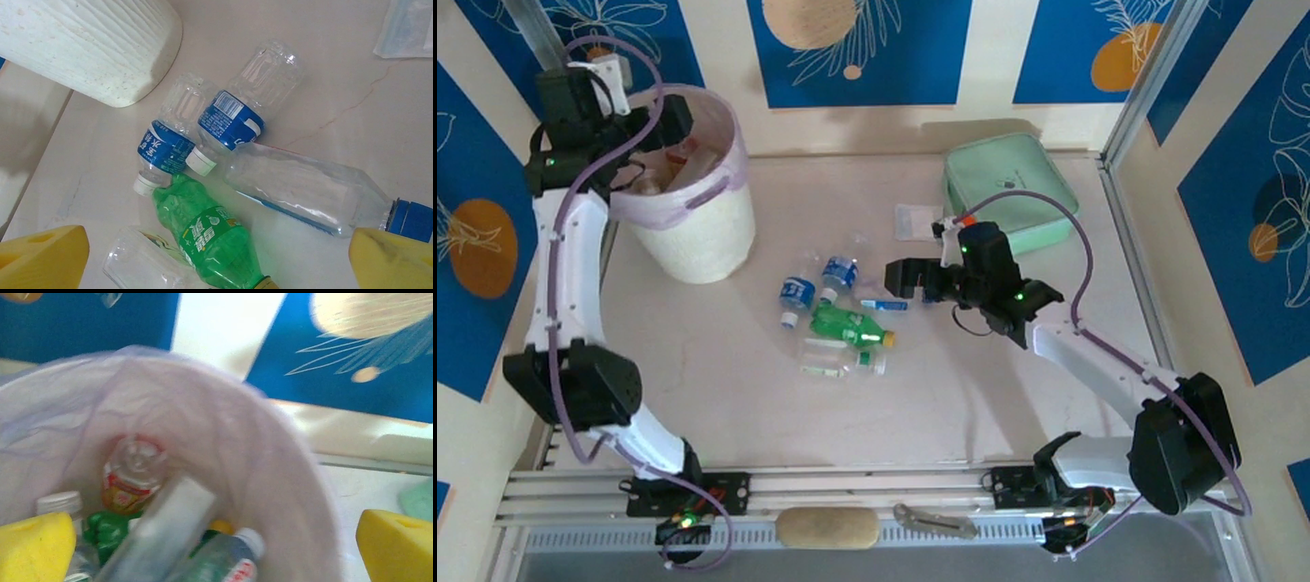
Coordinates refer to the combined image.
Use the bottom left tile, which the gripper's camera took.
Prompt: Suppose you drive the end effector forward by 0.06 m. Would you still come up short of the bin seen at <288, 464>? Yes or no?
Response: yes

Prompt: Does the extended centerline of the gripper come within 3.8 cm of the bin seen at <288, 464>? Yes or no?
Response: no

